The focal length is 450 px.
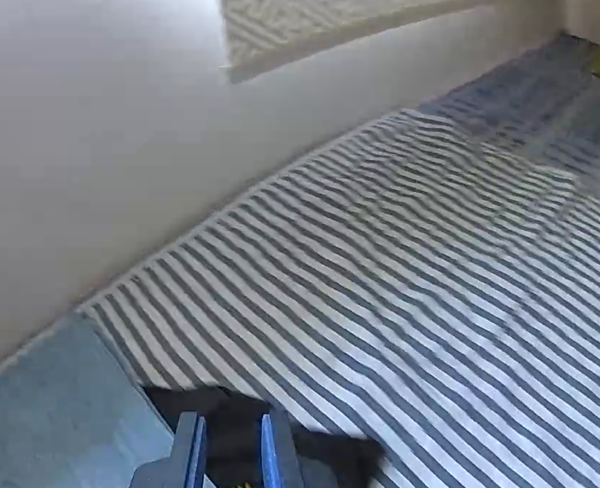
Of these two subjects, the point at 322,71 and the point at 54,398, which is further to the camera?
the point at 322,71

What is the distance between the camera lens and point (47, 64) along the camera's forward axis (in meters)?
0.408

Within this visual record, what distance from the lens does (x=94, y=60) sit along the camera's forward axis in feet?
1.451

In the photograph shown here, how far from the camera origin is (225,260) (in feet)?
1.891

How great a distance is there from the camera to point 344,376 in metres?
0.426

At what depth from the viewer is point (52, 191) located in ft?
1.594

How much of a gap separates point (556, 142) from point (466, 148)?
206mm

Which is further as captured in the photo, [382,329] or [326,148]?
[326,148]

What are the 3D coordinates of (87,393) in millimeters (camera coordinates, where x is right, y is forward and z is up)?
(-231, 430, -161)

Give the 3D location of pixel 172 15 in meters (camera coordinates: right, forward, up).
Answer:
(-0.141, 0.475, 0.281)

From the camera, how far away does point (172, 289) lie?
21.69 inches

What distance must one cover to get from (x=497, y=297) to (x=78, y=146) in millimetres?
521

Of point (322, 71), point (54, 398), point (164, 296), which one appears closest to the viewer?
point (54, 398)

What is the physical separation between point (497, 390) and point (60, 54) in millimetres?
573

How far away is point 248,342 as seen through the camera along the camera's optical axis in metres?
0.474

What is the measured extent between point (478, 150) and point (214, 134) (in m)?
0.442

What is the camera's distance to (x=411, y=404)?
393 mm

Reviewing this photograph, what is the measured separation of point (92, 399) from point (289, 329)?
231mm

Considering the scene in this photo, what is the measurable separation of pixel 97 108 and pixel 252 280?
283 millimetres

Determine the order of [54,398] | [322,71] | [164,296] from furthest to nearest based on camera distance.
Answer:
[322,71]
[164,296]
[54,398]

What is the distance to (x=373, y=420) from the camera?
1.269 ft

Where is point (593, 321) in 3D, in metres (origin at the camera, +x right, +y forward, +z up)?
(0.347, 0.435, -0.074)
